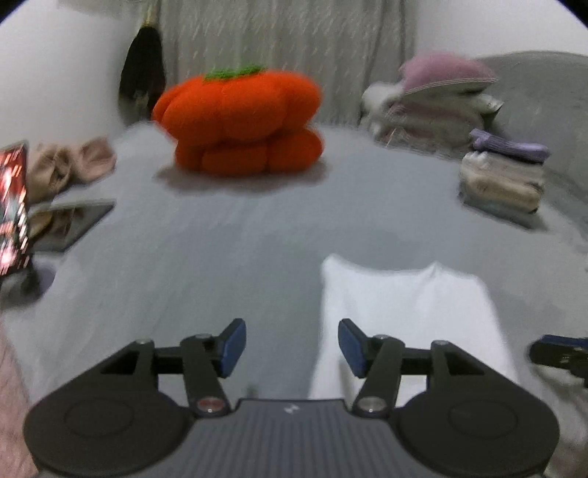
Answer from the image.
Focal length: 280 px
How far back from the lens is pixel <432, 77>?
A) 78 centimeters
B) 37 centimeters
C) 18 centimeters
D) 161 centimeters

A)

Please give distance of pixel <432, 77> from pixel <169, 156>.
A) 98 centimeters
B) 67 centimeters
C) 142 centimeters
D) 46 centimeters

A)

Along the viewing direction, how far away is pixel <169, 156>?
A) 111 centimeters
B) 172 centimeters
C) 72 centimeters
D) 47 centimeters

C)

